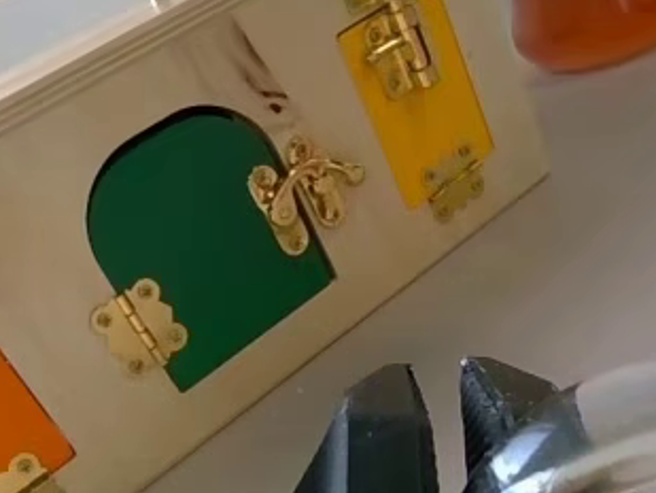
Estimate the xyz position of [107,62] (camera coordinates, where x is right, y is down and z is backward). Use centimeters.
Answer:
(-6.6, -5.5, -25.8)

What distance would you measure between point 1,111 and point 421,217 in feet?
0.528

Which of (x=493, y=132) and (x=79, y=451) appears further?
(x=493, y=132)

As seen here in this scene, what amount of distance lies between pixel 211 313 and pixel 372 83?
0.103 m

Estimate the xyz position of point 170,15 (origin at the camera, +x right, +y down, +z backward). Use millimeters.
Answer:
(-48, -71, -267)

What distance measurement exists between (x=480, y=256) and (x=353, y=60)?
9.0cm

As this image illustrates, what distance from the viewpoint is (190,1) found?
10.66 inches

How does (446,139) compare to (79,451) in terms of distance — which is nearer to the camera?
(79,451)

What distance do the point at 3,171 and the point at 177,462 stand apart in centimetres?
11.3

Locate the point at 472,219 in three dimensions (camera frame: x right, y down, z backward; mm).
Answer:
(60, -11, -350)

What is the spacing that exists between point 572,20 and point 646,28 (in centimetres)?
3.8

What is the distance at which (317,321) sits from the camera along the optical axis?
1.013 feet

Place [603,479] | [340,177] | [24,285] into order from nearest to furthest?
[603,479], [24,285], [340,177]

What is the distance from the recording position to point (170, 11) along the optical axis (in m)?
0.267

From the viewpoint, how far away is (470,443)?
0.081 metres

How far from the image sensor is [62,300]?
25.7 centimetres

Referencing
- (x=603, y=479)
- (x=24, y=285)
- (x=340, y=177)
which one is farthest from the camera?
(x=340, y=177)

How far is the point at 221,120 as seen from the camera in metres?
0.280

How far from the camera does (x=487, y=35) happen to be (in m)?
0.340

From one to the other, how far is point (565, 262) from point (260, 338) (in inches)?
4.44

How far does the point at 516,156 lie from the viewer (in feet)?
1.179

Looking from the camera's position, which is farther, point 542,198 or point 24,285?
point 542,198

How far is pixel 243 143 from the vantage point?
0.936 feet
